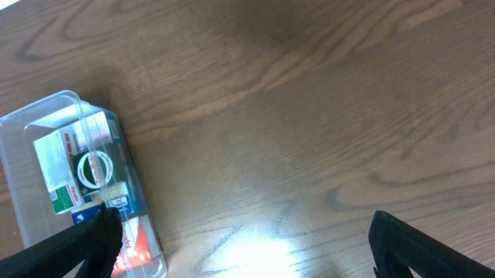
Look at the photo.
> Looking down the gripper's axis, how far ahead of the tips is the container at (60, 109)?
11.0 in
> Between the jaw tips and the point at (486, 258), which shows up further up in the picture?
the jaw tips
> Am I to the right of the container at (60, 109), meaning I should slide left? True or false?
true
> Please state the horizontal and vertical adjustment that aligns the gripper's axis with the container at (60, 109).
left by 10.9 in; down by 1.7 in
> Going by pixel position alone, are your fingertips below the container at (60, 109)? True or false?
true
